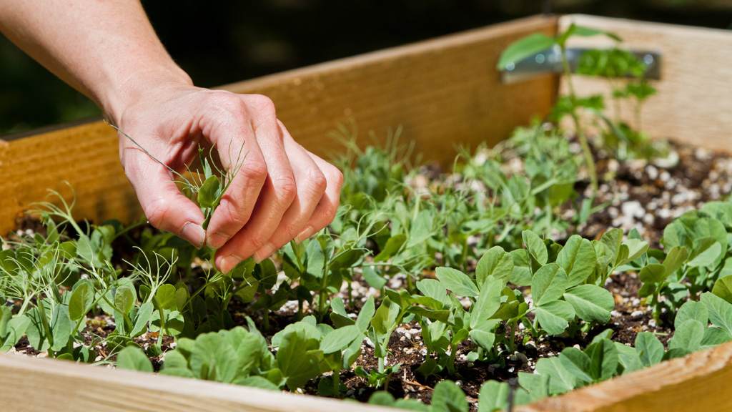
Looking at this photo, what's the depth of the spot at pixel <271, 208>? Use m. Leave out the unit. 0.528
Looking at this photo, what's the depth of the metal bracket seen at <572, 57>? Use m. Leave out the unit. 1.007
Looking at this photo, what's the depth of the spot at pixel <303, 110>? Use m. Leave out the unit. 0.835
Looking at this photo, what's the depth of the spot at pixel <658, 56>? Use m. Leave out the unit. 0.960
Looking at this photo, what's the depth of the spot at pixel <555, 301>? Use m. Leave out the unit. 0.545
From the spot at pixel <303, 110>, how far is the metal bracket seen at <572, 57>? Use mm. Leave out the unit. 316
